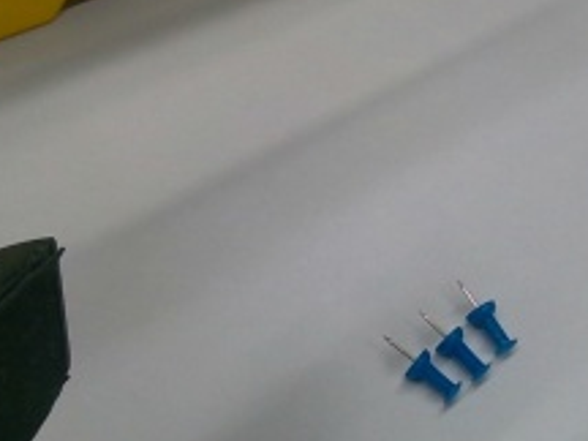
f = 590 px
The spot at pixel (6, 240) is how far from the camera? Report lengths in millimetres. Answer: That's 179 millimetres.
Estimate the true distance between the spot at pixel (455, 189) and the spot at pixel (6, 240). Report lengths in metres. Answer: Roughly 0.143 metres.
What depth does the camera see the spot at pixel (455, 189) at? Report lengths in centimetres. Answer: 19.6 centimetres from the camera.
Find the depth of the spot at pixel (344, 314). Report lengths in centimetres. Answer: Approximately 16.7 centimetres.
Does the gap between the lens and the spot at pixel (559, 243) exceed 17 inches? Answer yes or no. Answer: No.
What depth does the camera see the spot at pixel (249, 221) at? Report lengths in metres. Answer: About 0.186 metres from the camera.
